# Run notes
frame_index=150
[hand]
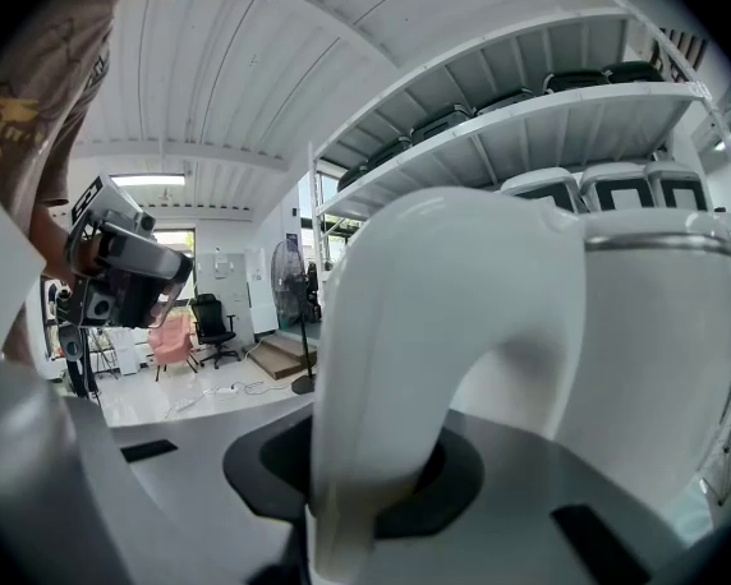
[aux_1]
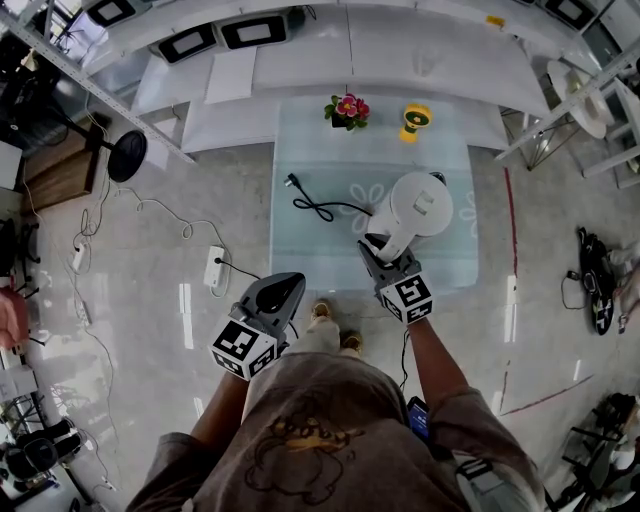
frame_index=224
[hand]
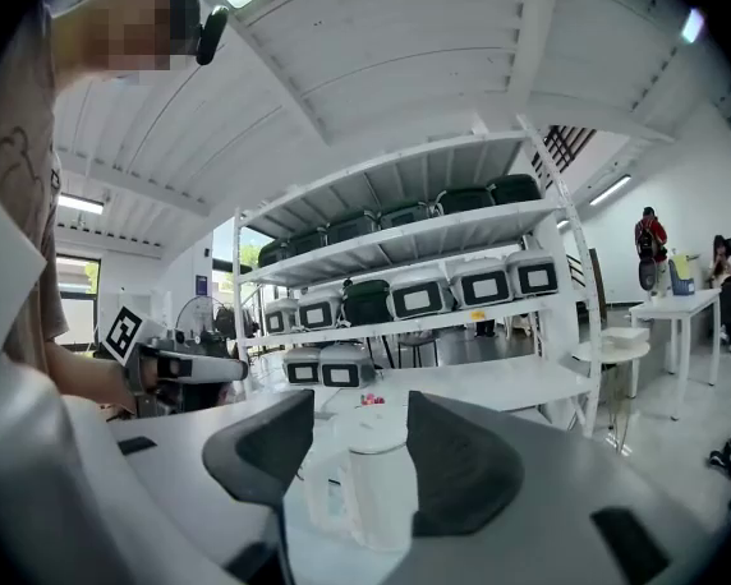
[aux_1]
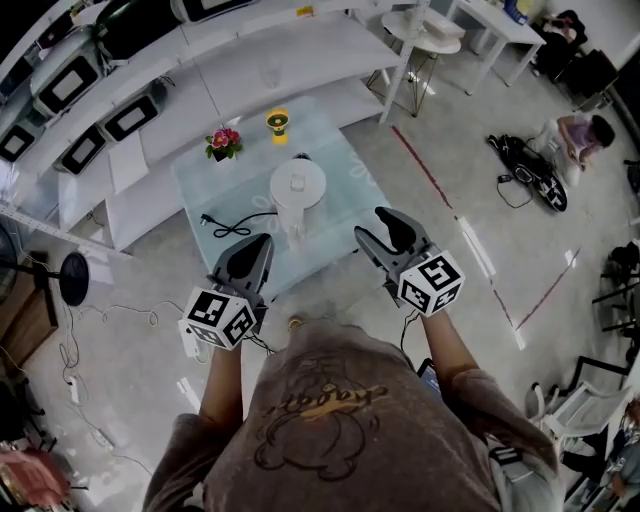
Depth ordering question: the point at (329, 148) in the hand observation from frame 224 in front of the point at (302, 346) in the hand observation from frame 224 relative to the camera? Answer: No.
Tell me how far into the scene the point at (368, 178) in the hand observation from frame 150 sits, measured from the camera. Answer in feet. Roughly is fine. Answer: 3
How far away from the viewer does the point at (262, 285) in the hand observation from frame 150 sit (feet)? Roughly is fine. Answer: 12
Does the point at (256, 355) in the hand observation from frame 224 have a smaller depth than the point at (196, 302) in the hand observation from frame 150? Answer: No.
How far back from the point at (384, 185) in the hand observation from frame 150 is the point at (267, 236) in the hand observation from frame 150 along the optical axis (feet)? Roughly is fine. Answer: 10
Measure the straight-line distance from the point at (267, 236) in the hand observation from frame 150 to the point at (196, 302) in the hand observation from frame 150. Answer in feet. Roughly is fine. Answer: 7
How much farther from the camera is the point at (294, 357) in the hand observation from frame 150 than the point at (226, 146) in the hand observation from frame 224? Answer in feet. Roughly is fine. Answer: 3
